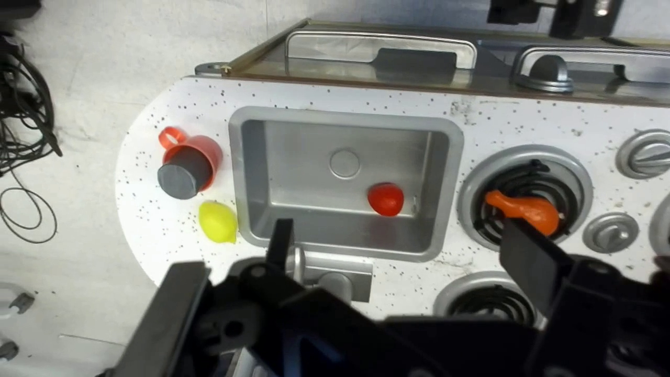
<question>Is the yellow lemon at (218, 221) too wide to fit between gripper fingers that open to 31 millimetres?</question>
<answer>Yes</answer>
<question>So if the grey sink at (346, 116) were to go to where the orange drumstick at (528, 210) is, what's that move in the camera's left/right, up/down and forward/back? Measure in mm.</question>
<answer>175 millimetres right, 95 millimetres down, 23 millimetres back</answer>
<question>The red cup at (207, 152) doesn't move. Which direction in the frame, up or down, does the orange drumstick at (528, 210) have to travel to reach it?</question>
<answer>Up</answer>
